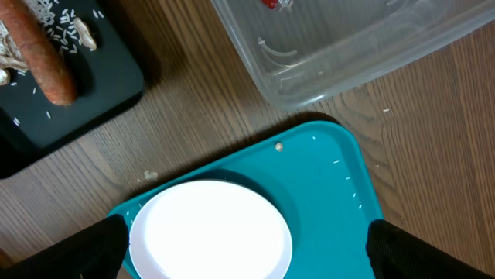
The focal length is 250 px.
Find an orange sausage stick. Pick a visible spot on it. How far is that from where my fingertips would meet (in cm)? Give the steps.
Where the fingertips would meet: pixel (246, 229), depth ~ 9.5 cm
Orange sausage stick: pixel (42, 53), depth ~ 21.3 cm
Forward = object depth - fingertip depth = 21.3 - 9.5 = 11.8 cm
Right of the fingertips ~ -17.6 cm
Down from the fingertips ~ -10.8 cm
Straight-line distance = sqrt(forward**2 + right**2 + down**2) = sqrt(11.8**2 + (-17.6)**2 + (-10.8)**2) = 23.8 cm
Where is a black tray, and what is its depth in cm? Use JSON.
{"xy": [101, 85], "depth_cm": 24.4}
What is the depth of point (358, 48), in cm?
24.0
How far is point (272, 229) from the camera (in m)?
0.30
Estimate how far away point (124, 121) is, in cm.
25.8
